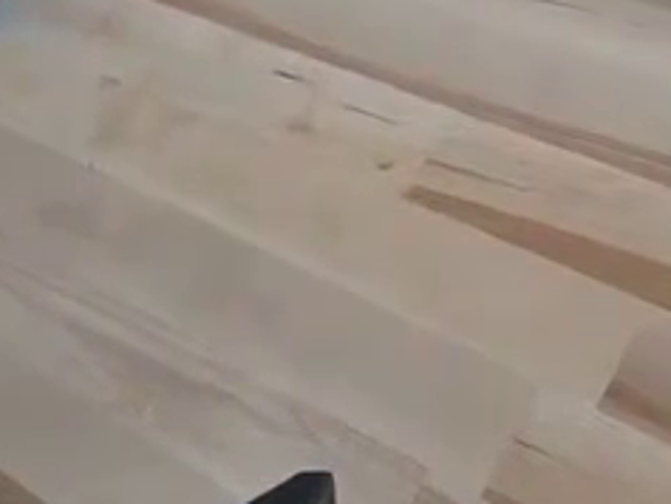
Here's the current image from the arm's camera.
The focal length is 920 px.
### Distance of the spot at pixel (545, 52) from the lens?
About 384 millimeters

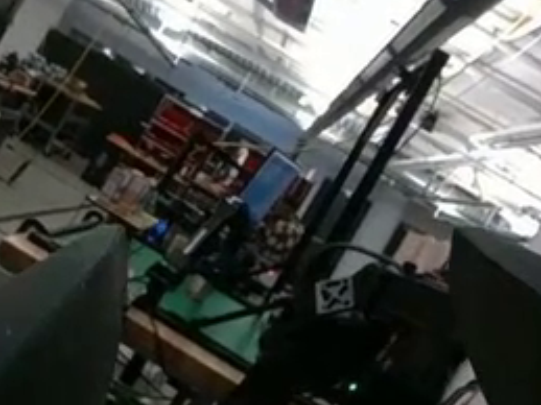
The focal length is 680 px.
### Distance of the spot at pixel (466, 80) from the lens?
About 5405 millimeters

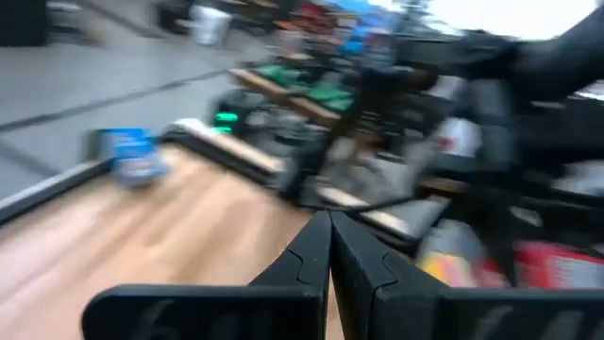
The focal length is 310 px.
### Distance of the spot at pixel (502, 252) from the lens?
About 229 millimeters

